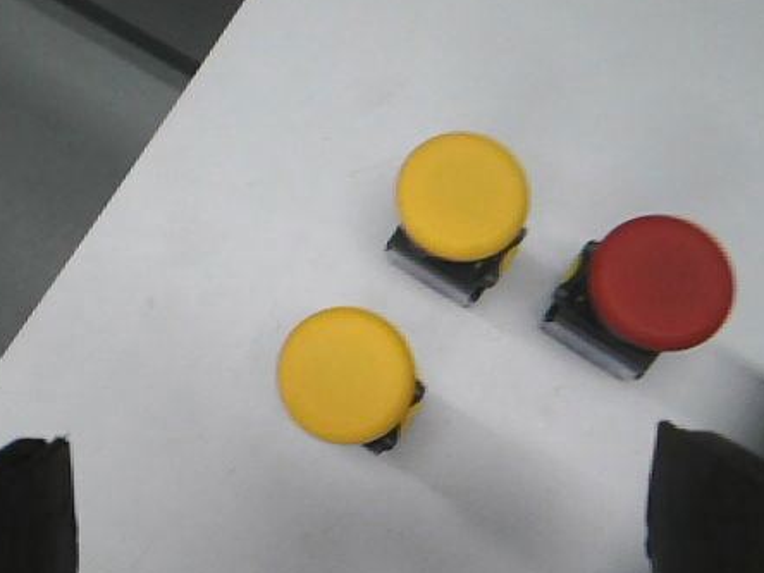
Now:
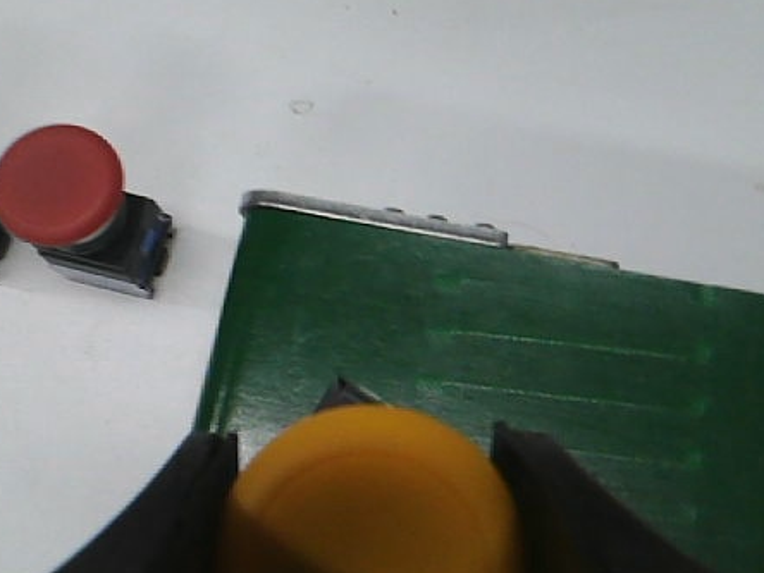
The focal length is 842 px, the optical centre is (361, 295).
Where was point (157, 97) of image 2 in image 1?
[676, 167]
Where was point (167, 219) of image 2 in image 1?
hidden
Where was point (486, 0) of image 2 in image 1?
out of view
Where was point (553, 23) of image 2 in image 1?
out of view
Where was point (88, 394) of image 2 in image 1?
[533, 455]
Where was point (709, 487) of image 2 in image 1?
out of view
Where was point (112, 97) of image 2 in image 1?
[629, 153]
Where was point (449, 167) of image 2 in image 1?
out of view
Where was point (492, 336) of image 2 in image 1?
out of view
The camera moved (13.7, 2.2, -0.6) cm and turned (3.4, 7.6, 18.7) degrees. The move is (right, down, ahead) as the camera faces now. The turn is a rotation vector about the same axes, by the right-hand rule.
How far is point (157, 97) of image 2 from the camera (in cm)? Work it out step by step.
Same point in image 1: (676, 167)
Lens distortion: small
With the camera's turn undone = (676, 167) rotated by (-3.4, -7.6, -18.7) degrees = (507, 148)
Shift in x = 507 - 157 = 350 px
Pixels from centre = 507 - 361 = 146 px
Depth = (focal length * move right - pixels from centre * move ahead) / shift = (842 * 13.7 - 146 * (-0.6)) / 350 = (11535.4 - (-87.6)) / 350 = 11623 / 350 = 33.2 cm
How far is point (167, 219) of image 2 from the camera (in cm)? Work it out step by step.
Same point in image 1: hidden, so can't triangulate
Depth ≈ 30.5 cm
